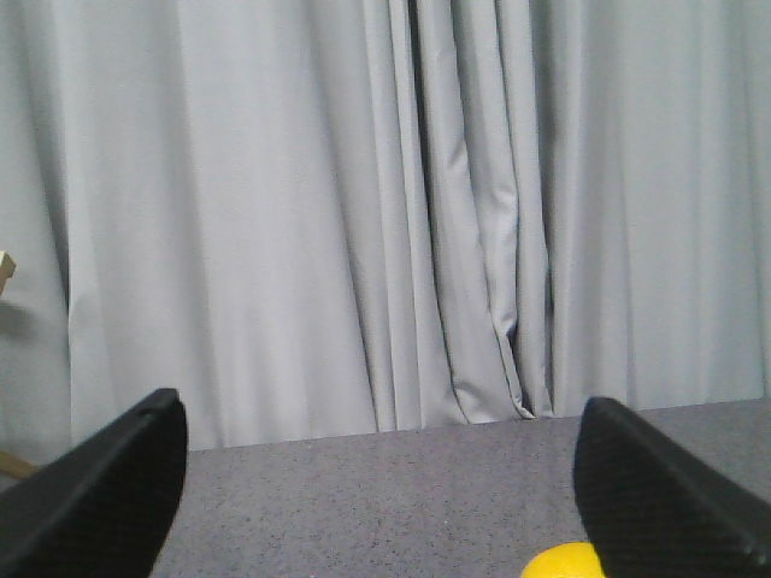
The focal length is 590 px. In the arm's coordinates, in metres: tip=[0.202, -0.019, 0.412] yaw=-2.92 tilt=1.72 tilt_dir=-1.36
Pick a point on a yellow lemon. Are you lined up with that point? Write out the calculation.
Yellow lemon: at (569, 556)
Where the gripper would land, going straight down: below the image
Gap right in the image ≈ 0.121 m
Gap up in the image ≈ 0.249 m
Image right, in the arm's axes = (cos(yaw), sin(yaw)) = (cos(-2.92), sin(-2.92)) = (-0.976, -0.220)
Image up, in the arm's axes = (-sin(yaw), cos(yaw)) = (0.220, -0.976)
Move = gap right × image right + gap up × image up = 0.121 × (-0.976, -0.220) + 0.249 × (0.220, -0.976) = (-0.063, -0.270) m
New position = tip + move = (0.202, -0.019) + (-0.063, -0.270) = (0.139, -0.289) m
Distance to move = √((-0.063)² + (-0.270)²) = 0.277 m
Lined up (within 0.02 m)? 0.277 ≥ 0.02, so no
